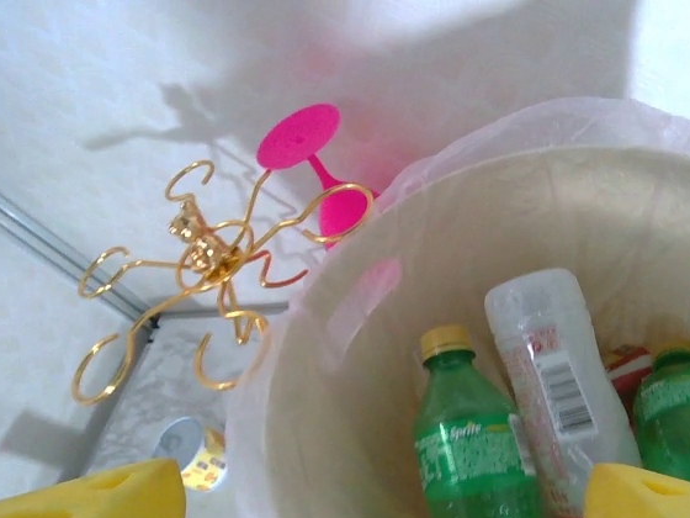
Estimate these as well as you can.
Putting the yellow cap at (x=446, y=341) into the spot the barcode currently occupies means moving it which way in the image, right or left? right
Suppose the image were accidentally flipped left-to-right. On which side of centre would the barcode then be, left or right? left
